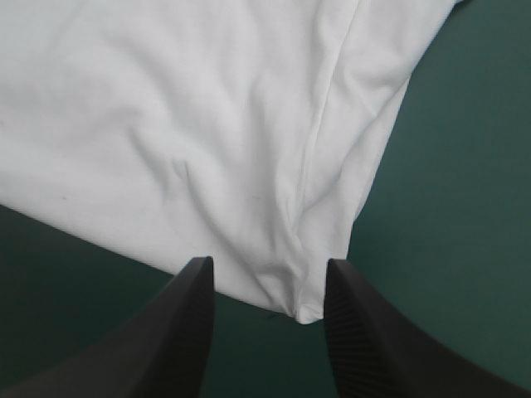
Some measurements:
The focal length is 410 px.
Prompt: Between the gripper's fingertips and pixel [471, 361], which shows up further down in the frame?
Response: In the frame, pixel [471, 361] appears further down.

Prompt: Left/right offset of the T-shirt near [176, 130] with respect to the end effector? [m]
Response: For the T-shirt near [176, 130]: 0.063 m to the left.

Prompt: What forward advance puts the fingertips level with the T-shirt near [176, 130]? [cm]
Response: About 17.4 cm along the axis.

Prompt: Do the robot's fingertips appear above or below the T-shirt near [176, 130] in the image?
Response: The robot's fingertips appear below the T-shirt near [176, 130] in the image.

